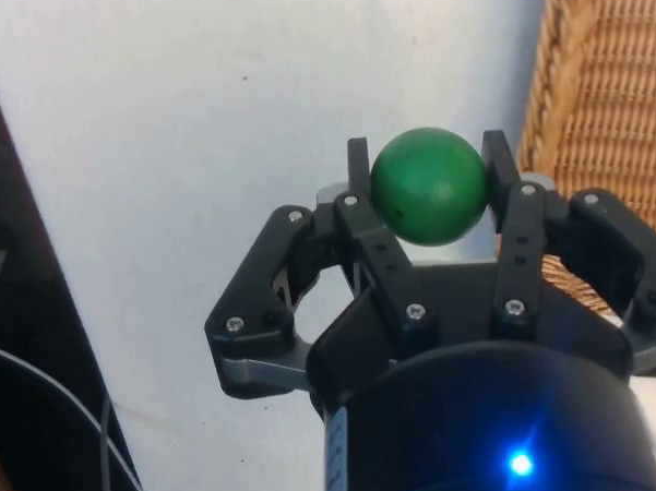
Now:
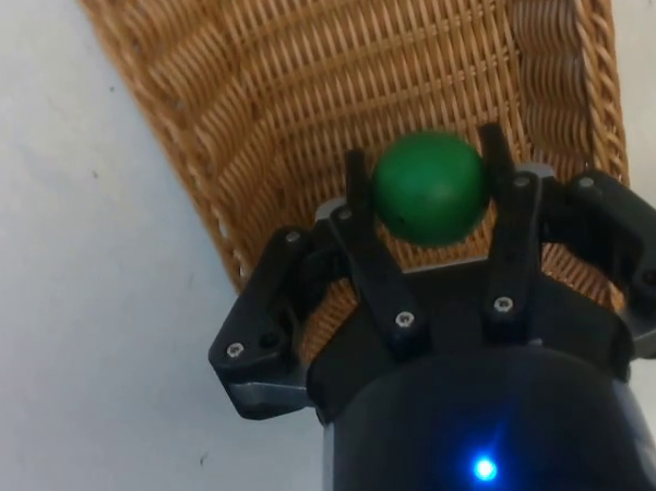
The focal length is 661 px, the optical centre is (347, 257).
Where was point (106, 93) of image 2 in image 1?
out of view
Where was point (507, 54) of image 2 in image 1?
out of view
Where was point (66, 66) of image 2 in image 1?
out of view
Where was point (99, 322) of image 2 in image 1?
[330, 172]
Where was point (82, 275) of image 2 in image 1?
[344, 125]
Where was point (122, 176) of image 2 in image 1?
[434, 50]
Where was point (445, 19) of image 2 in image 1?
out of view
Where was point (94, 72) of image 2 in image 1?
out of view
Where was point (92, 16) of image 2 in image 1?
out of view
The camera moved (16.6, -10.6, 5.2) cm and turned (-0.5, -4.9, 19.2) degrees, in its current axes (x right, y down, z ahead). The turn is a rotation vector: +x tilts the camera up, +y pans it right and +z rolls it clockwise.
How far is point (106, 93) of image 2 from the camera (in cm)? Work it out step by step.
Match in image 1: out of view, so can't triangulate
Estimated depth ≈ 33.5 cm
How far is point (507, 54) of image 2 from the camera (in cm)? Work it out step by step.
Match in image 1: out of view, so can't triangulate
Estimated depth ≈ 32.0 cm
